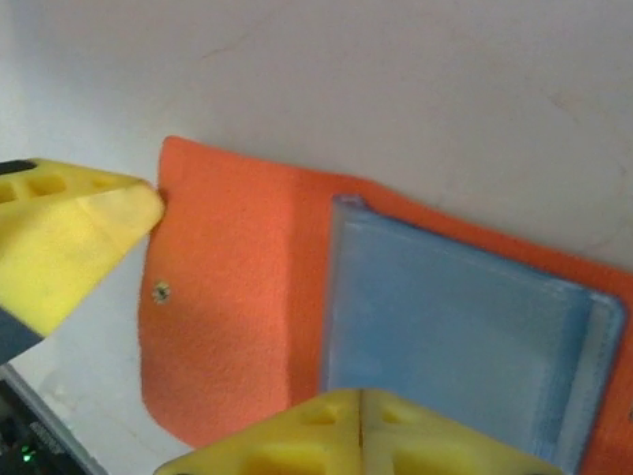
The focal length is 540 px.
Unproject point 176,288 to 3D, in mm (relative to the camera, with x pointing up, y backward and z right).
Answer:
(-19, -206, -52)

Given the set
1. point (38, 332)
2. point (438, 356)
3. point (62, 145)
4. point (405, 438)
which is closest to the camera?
point (405, 438)

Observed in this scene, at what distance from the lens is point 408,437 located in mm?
73

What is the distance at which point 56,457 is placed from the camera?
38.3cm

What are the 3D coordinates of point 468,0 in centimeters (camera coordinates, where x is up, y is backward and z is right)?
(4.8, -10.5, 3.1)

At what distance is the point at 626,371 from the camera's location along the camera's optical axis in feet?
0.33

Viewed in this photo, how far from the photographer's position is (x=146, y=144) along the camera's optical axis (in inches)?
8.14

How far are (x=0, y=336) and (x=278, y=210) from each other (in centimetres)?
10.0

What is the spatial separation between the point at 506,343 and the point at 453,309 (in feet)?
0.04

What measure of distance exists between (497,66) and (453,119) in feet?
0.05

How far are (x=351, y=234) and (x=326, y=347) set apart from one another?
36 millimetres

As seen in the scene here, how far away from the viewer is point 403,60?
120 mm

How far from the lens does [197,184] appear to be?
0.595 ft

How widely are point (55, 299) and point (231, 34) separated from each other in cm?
10.2

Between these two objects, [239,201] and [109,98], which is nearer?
[239,201]

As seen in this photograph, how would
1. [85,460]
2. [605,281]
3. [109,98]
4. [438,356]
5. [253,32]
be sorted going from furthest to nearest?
[85,460] > [109,98] > [253,32] > [438,356] > [605,281]

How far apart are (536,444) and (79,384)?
0.957 ft

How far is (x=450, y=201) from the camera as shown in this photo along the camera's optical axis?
0.12 metres

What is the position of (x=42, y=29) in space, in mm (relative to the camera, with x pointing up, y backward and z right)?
(94, -245, -123)

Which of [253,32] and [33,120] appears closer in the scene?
[253,32]

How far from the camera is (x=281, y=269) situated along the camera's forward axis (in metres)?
0.16

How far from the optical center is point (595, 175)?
0.10 m

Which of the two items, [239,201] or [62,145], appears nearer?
[239,201]
